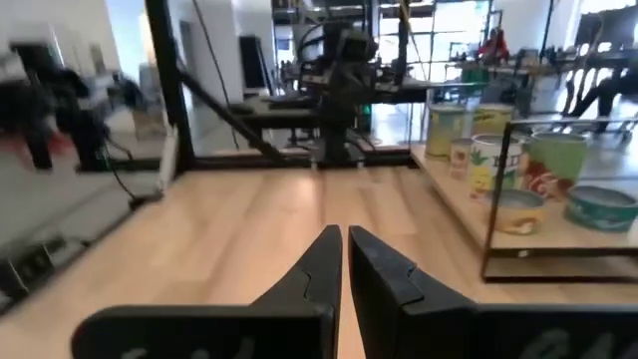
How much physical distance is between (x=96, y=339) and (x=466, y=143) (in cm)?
56.6

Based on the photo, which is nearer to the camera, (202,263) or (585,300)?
(585,300)

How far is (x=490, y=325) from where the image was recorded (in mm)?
36

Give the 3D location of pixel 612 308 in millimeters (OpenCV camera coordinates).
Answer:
(33, 14, 36)

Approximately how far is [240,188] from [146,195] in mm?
181

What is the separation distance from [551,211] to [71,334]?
0.568 m

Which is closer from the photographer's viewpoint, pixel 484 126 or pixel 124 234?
pixel 124 234

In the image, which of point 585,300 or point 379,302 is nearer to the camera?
point 379,302

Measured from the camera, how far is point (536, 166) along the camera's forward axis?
44.2 cm

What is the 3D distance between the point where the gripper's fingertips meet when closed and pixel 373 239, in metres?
0.018

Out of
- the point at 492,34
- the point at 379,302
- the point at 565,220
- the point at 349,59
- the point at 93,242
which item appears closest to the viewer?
the point at 379,302

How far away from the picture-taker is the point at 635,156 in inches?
15.51

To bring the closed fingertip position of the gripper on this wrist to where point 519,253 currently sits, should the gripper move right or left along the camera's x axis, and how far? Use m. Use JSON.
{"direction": "right", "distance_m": 0.208}

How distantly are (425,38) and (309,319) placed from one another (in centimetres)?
448.9

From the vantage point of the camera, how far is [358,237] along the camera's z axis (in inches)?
3.72

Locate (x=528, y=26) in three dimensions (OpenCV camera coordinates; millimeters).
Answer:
(2480, -1809, 3739)

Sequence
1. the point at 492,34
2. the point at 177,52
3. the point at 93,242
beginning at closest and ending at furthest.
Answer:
the point at 93,242 → the point at 177,52 → the point at 492,34

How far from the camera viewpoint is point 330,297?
0.061m

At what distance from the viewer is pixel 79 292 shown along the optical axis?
0.376 meters

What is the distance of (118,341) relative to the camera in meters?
0.036

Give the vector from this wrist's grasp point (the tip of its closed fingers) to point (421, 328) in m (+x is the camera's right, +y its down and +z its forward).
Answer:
(0.006, 0.005, -0.058)

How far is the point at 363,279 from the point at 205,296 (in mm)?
326

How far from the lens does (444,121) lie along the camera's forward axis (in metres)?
0.600

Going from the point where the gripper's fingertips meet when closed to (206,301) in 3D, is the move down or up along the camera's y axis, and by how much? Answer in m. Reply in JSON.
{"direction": "down", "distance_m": 0.112}

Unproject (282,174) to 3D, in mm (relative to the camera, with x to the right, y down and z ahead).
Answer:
(-74, -18, 736)

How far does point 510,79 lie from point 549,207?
4.055 meters

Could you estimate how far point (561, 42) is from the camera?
3.558 m
